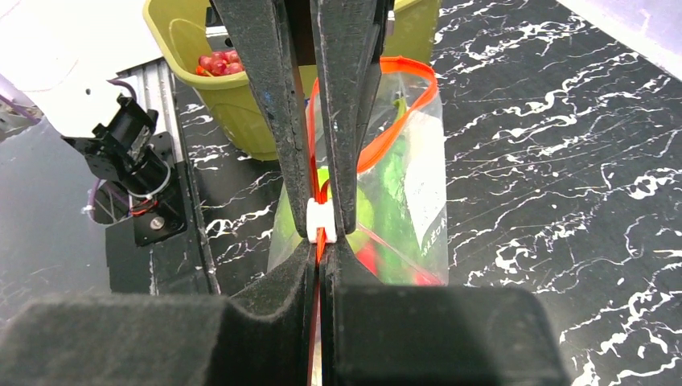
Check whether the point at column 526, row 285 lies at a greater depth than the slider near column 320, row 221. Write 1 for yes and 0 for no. 1
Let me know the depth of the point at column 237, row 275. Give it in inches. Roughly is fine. 17 inches
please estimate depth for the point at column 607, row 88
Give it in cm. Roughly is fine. 51 centimeters
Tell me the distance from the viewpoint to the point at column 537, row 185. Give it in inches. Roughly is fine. 17 inches
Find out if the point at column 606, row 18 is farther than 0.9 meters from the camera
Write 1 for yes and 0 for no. 0
